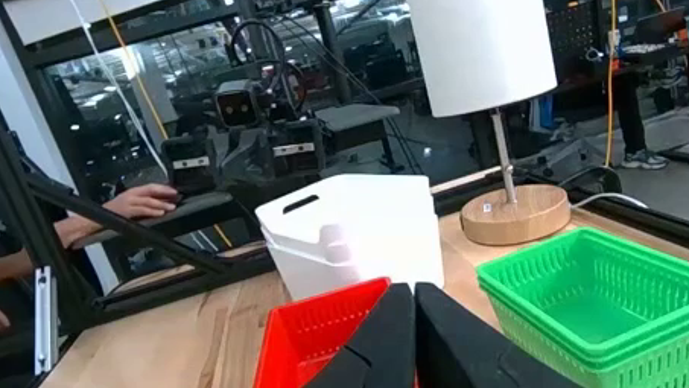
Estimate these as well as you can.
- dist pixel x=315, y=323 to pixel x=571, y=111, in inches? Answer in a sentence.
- It's about 112 inches.
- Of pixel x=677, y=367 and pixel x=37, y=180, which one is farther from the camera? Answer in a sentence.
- Pixel x=37, y=180 is further away.
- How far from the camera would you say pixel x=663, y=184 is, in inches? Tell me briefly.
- Roughly 116 inches.
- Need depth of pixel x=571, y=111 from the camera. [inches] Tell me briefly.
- Around 113 inches.
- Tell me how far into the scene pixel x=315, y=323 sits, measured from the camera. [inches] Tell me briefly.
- Depth: 18 inches.
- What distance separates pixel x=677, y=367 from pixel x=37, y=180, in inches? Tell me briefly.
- 30 inches
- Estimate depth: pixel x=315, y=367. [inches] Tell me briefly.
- Roughly 17 inches from the viewpoint.
